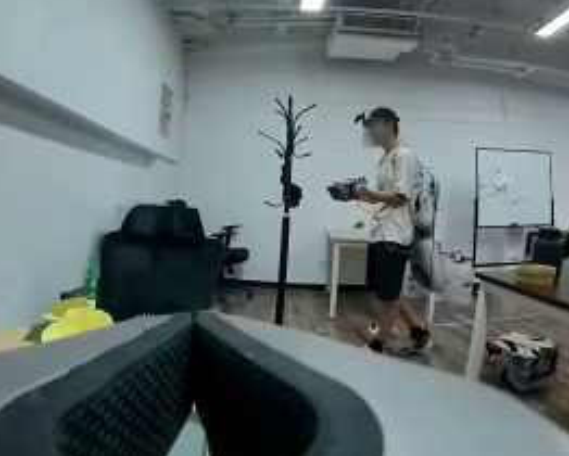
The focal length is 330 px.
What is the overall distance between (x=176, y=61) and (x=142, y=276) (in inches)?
124.64

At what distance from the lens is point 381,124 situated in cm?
229.8

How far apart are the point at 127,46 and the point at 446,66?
13.657 ft

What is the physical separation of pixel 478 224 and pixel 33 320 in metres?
4.393

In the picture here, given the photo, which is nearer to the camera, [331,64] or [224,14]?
[224,14]

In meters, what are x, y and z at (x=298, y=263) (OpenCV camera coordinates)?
(0.178, 0.445, 4.228)

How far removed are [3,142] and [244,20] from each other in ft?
10.132

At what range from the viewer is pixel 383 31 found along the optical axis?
10.977 feet

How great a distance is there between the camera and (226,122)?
13.115ft

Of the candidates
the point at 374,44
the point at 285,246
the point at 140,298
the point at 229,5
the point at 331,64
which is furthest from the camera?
the point at 331,64

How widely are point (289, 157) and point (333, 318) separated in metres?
1.803

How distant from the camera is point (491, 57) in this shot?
393.5cm

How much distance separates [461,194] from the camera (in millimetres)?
4316

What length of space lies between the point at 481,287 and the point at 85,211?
2.345 m

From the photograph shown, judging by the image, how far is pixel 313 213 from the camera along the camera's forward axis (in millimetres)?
4188

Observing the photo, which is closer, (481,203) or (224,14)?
(224,14)

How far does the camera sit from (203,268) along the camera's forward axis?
4.313 feet

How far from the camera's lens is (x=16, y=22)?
87.9 centimetres

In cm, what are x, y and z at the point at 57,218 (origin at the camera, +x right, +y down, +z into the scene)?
(-129.8, -0.6, 162.0)

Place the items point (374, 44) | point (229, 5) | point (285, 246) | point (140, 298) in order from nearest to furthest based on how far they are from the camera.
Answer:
1. point (140, 298)
2. point (285, 246)
3. point (229, 5)
4. point (374, 44)

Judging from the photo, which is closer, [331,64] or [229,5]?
[229,5]

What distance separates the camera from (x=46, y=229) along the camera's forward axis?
1526 mm

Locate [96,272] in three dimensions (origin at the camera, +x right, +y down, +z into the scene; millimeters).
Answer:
(-972, 275, 1575)
